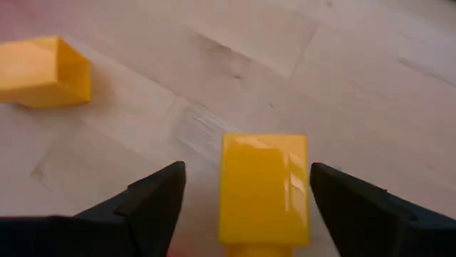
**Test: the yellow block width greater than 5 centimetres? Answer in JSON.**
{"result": false}

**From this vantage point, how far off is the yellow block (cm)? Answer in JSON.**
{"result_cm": 8.4}

